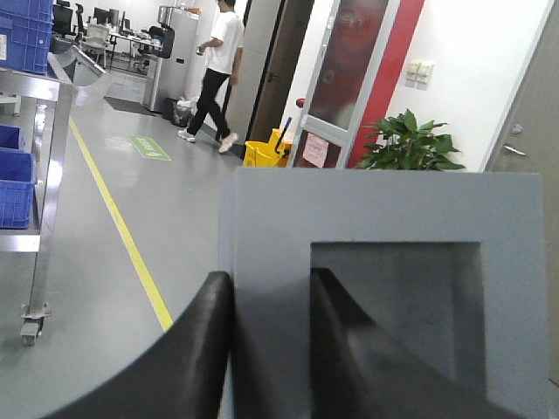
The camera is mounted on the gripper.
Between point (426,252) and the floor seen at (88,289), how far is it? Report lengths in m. 1.93 m
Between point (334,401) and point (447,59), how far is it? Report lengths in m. 3.00 m
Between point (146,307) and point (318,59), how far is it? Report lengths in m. 2.42 m
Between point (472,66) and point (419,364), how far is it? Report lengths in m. 2.89 m
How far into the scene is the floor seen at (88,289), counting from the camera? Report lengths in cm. 183 cm
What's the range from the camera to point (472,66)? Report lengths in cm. 260 cm
